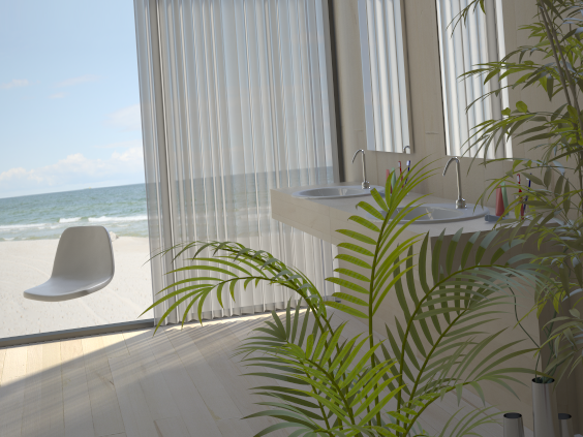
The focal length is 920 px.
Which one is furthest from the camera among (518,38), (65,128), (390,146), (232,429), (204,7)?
(65,128)

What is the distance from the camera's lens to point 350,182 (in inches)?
220

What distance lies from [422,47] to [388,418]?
1.77 meters

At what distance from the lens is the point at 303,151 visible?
5.64m

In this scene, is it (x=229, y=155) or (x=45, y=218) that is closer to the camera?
(x=229, y=155)

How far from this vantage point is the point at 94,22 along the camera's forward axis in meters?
15.2

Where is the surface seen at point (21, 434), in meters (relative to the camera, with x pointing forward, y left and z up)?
(3.92, 1.10, -0.87)

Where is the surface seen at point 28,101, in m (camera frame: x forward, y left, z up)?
(15.12, 4.33, 1.93)

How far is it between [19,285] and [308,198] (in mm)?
11615

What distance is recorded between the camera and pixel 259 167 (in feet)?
18.4

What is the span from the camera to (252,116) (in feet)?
18.3

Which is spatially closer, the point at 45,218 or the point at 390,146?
the point at 390,146

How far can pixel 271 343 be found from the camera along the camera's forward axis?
2.19 meters

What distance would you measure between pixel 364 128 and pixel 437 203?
1276mm

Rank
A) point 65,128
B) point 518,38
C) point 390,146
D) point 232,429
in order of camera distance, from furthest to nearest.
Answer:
1. point 65,128
2. point 390,146
3. point 232,429
4. point 518,38

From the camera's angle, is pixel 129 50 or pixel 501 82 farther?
pixel 129 50

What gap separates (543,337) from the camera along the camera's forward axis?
3.36 metres

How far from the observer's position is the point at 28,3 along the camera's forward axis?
49.1 ft

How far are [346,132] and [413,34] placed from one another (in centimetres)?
129

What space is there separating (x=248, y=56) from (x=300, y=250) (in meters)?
1.23

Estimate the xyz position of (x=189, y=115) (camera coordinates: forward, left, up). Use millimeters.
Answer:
(5471, 610, 618)

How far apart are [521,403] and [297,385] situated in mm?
1105

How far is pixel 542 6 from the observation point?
1979 millimetres
